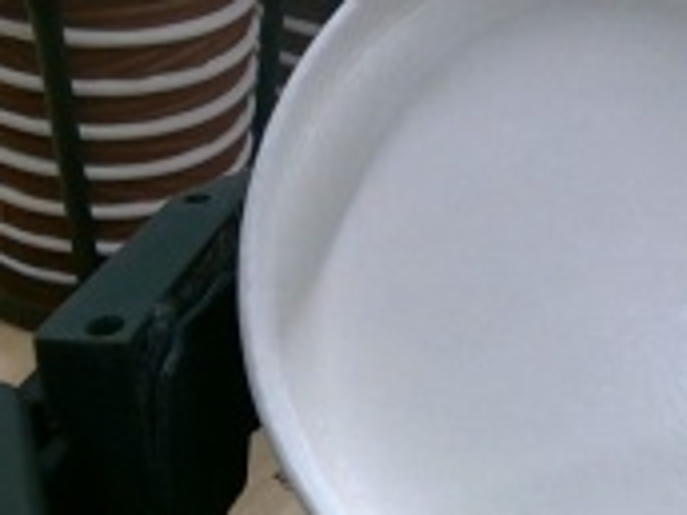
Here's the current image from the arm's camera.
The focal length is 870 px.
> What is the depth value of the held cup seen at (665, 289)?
3.2 inches, roughly.
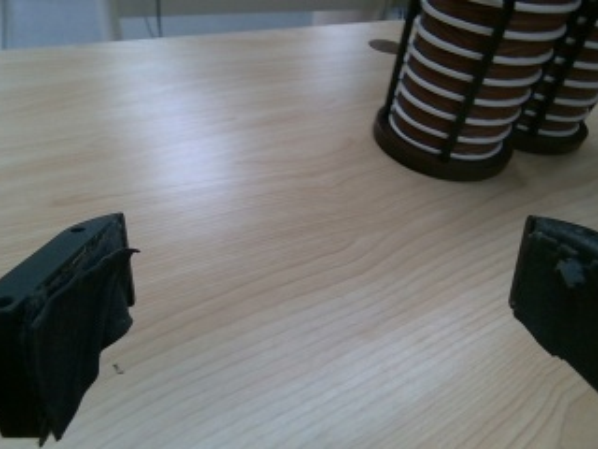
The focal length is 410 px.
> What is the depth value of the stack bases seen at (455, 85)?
10.3 inches, roughly.
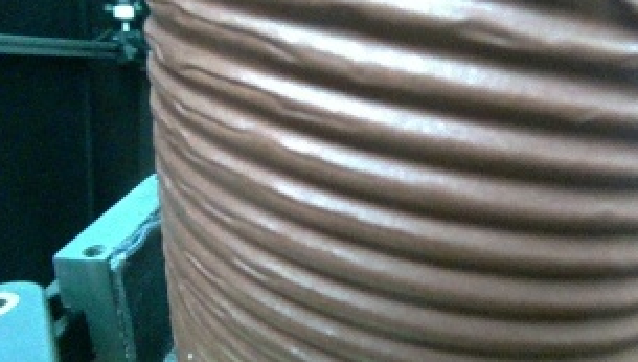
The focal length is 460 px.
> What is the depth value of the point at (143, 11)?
49.2 inches, roughly.
